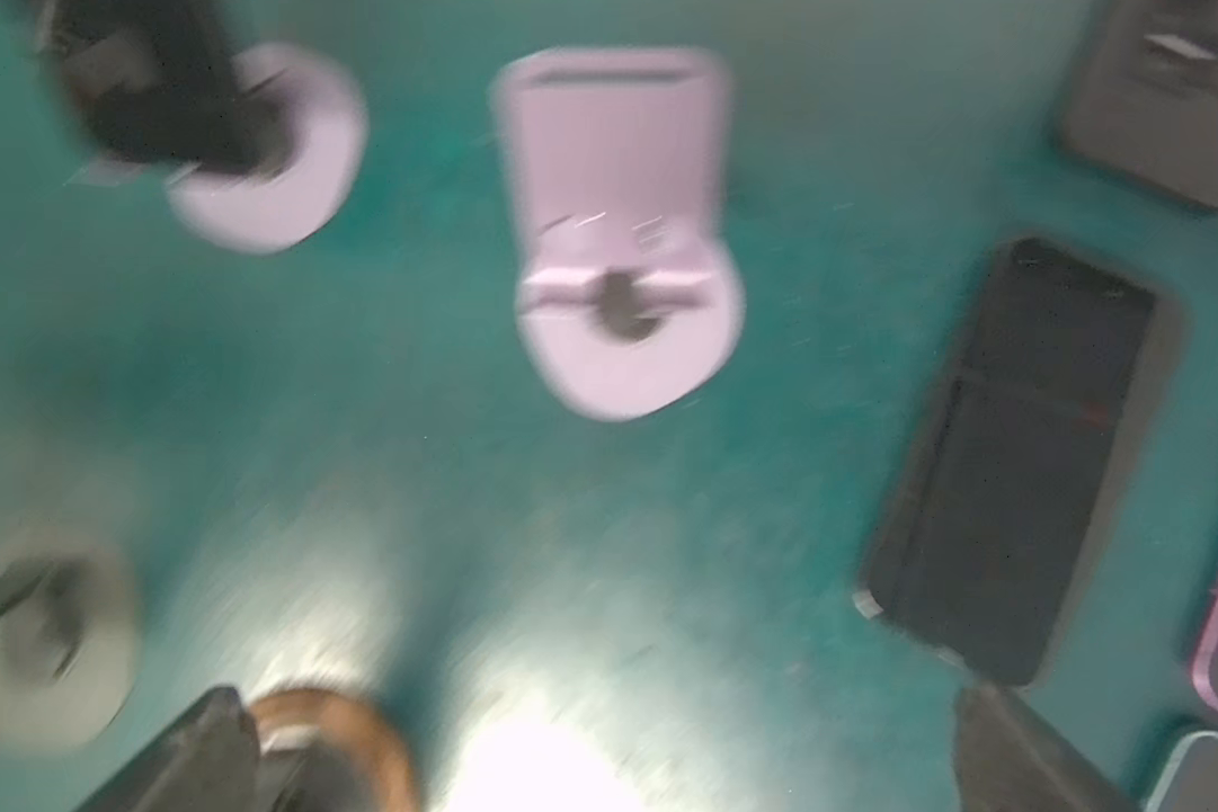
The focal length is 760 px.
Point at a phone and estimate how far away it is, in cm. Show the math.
Position in the image: (998, 512)
Edge pixels: (937, 648), (1103, 267)
Apparent size = √((1103 − 937)² + (648 − 267)²) = 416 px
Physical size ≈ 15.0 cm
Distance = focal length × physical size / apparent size = 760 × 15.0 / 416 = 27.4 cm
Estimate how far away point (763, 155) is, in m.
0.314
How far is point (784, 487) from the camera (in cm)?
29.7
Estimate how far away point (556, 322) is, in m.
0.314
